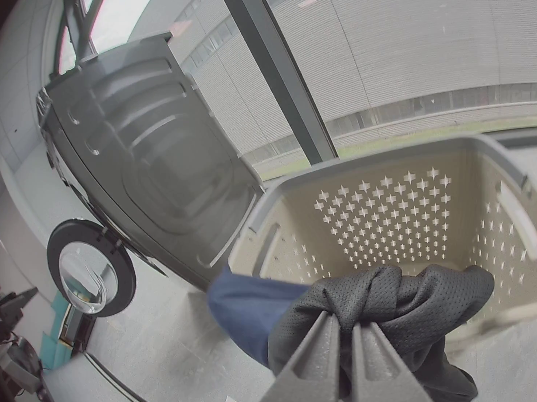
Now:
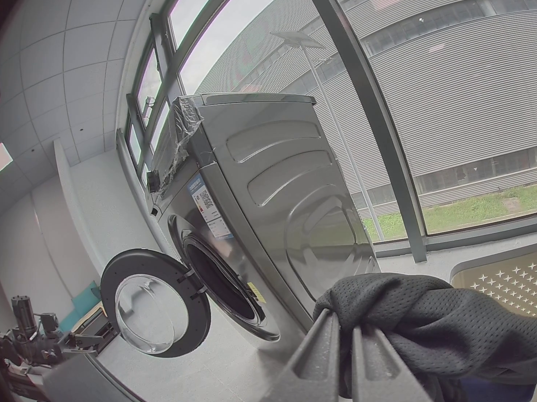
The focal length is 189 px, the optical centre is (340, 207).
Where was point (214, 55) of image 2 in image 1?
out of view
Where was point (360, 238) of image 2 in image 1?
[231, 166]
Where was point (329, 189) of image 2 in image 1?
[180, 121]
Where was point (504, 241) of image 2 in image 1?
hidden
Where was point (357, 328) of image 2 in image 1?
on the gripper
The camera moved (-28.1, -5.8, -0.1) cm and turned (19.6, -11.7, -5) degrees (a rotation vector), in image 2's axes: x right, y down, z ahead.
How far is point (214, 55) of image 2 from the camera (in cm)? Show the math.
Same point in image 1: out of view, so can't triangulate
Depth by eye ≈ 96.5 cm
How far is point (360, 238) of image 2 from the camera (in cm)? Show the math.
Same point in image 1: (231, 166)
Lens distortion: too large to triangulate
Depth by eye ≈ 59.6 cm
